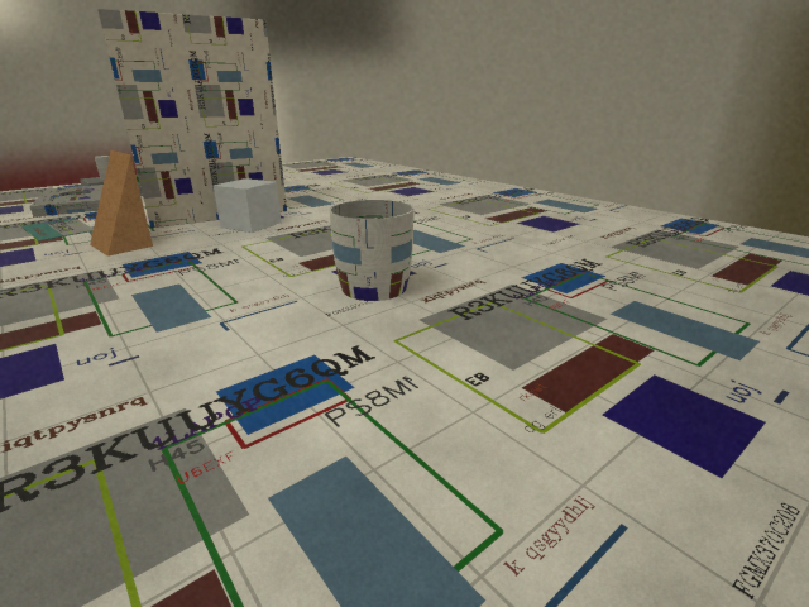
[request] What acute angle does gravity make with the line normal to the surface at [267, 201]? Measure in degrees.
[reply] 90
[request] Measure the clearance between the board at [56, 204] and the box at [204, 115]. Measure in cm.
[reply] 10.3
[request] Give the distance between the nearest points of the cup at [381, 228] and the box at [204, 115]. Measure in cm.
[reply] 25.7
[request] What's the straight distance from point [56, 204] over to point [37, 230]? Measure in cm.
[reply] 8.5
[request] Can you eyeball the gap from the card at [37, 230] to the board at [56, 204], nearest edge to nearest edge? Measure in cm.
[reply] 3.2
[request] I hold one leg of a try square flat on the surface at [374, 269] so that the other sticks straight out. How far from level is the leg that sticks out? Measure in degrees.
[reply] 5
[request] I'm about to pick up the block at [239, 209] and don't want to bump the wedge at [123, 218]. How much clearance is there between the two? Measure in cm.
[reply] 8.0
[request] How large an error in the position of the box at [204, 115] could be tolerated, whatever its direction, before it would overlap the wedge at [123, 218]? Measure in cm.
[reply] 3.1
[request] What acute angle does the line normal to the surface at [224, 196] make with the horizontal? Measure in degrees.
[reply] 0
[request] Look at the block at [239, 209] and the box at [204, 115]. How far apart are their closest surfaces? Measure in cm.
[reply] 1.2
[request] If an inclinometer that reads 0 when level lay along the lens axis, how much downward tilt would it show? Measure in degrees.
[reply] 25
